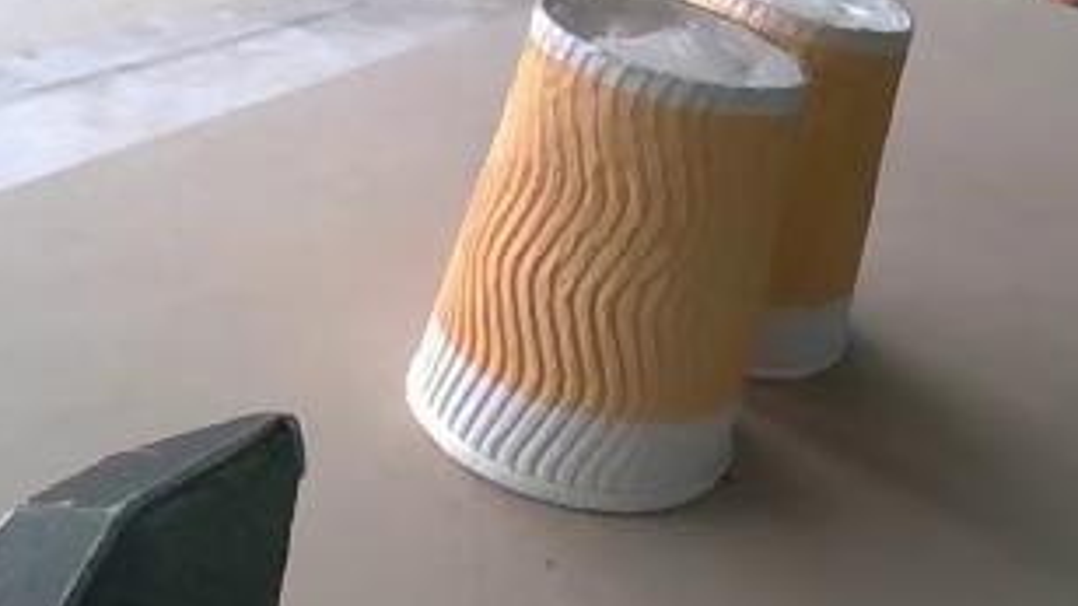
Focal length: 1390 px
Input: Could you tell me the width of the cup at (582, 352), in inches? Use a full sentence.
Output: The width of the cup at (582, 352) is 2.3 in.
